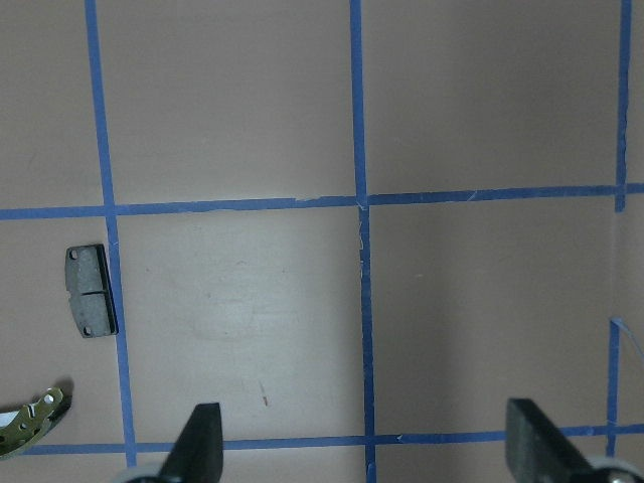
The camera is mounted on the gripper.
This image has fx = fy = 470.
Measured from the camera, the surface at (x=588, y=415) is 18.2 inches away.
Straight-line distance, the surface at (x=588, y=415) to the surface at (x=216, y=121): 18.2 inches.
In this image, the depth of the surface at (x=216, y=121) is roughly 17.1 inches.
